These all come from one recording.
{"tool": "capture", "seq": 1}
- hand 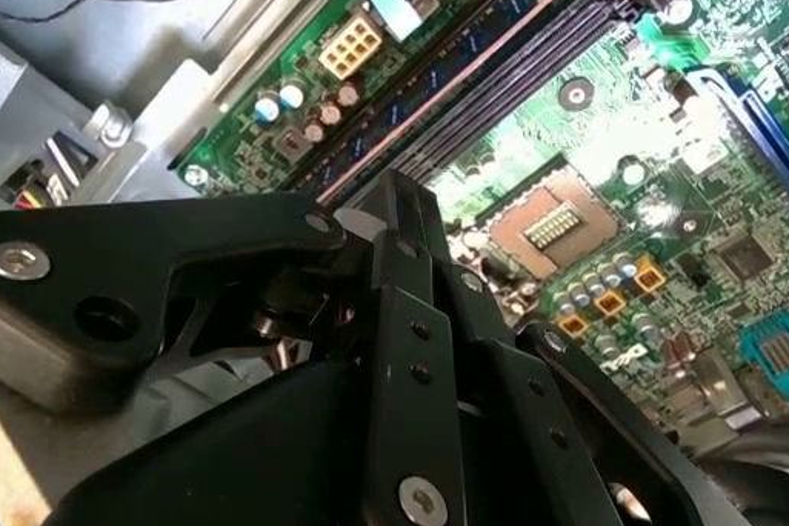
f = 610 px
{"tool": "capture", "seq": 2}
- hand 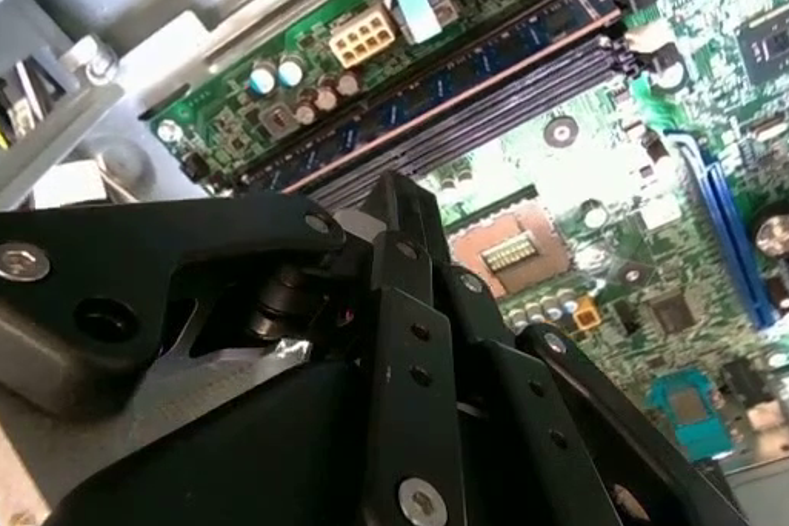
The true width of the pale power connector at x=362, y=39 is 1.4 cm.
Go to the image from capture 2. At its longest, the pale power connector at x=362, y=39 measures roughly 2.0 cm.
